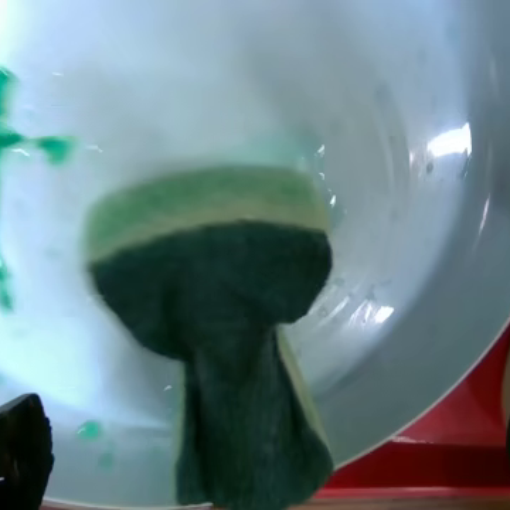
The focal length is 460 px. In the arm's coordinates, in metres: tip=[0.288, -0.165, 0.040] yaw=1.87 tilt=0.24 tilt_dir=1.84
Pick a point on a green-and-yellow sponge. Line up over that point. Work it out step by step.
Green-and-yellow sponge: at (223, 326)
Spot straight below the gripper: (258, 364)
Gap right in the picture ≈ -0.008 m
Gap up in the picture ≈ 0.013 m
Picture right, in the arm's axes = (cos(yaw), sin(yaw)) = (cos(1.87), sin(1.87)) = (-0.295, 0.956)
Picture up, in the arm's axes = (-sin(yaw), cos(yaw)) = (-0.956, -0.295)
Move = gap right × picture right + gap up × picture up = -0.008 × (-0.295, 0.956) + 0.013 × (-0.956, -0.295) = (-0.010, -0.011) m
Target = tip + move = (0.288, -0.165) + (-0.010, -0.011) = (0.278, -0.176) m
Distance to move = √((-0.010)² + (-0.011)²) = 0.015 m
Already lined up (within 0.02 m)? 0.015 < 0.02, so yes
